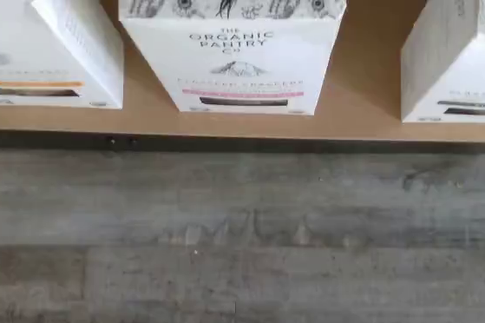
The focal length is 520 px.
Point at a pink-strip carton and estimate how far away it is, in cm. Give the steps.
Location: (243, 60)
Edge pixels: (144, 57), (330, 57)
Apparent size = 330 - 144 = 186 px
Actual size ≈ 11.9 cm
Distance from the camera = focal length × actual size / apparent size = 520 × 11.9 / 186 = 33.3 cm
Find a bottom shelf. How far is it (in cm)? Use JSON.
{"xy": [363, 87], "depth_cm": 46.2}
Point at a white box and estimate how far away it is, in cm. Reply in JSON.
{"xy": [481, 65], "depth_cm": 31.8}
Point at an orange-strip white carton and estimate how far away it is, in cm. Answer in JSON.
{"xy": [43, 53], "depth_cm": 34.9}
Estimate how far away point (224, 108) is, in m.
0.445
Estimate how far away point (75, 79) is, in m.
0.395
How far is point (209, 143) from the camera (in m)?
0.529
